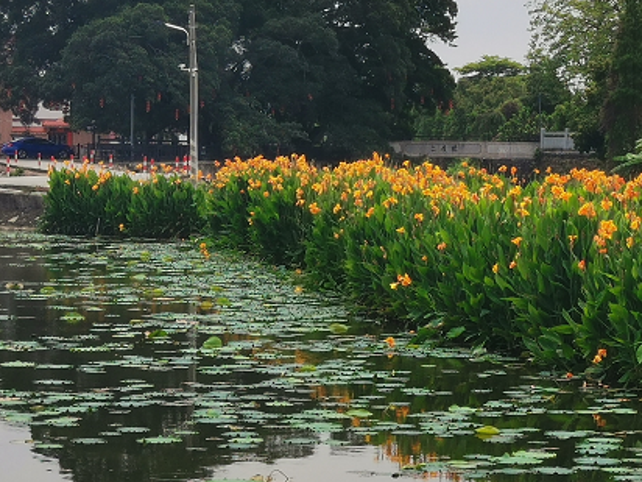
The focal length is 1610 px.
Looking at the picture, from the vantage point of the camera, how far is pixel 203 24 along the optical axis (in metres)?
69.7

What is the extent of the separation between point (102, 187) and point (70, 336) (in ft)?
83.4

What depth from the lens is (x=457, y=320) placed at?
53.7ft

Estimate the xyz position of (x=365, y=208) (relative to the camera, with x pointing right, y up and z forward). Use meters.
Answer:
(0.57, 0.42, 20.83)

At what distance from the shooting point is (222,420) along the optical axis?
440 inches

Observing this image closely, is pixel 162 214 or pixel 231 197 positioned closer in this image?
pixel 231 197

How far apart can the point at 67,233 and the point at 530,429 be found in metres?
32.8

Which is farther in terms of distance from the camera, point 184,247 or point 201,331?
point 184,247

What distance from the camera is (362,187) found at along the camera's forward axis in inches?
857

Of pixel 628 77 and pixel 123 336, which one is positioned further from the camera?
pixel 628 77

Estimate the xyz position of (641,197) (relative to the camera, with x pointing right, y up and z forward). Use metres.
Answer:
(3.05, 0.42, 15.33)

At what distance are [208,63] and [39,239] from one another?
1200 inches

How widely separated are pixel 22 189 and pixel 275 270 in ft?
80.8

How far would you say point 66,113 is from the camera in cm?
7970

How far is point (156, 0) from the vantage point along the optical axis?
72.3 meters

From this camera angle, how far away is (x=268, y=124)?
7192cm

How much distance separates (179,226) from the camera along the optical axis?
38886 mm

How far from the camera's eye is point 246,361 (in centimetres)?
1464

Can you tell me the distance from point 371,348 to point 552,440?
17.3 ft

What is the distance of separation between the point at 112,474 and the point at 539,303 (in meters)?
6.06

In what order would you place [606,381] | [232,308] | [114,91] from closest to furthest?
[606,381] → [232,308] → [114,91]

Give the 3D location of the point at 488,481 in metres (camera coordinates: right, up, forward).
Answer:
(0.95, -1.36, 9.09)

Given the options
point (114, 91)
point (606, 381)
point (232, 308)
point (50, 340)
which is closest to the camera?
point (606, 381)
